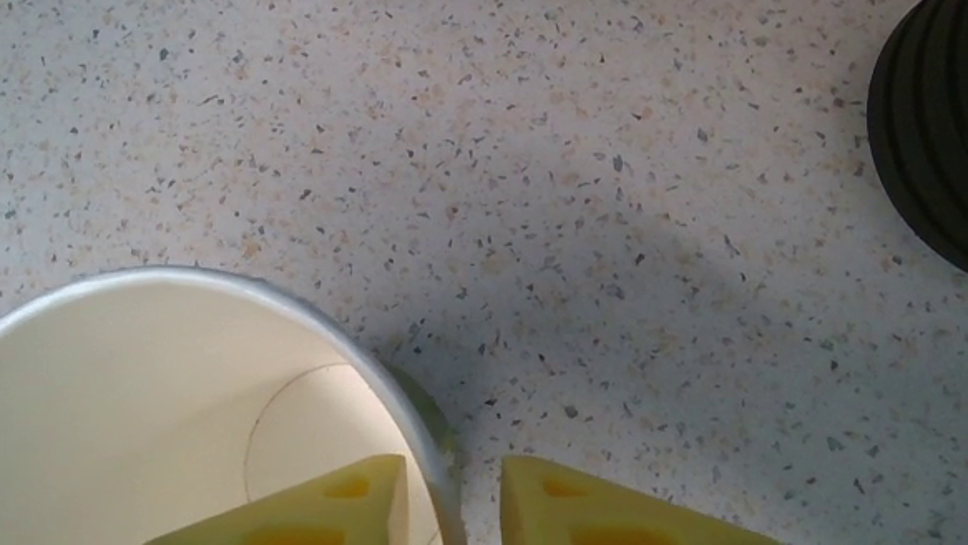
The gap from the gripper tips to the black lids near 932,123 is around 0.136 m.
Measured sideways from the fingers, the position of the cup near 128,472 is 0.065 m to the left.
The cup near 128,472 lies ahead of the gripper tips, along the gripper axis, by 0.028 m.
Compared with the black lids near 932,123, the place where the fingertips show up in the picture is lower.
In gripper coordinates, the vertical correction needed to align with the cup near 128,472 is 0.027 m down.
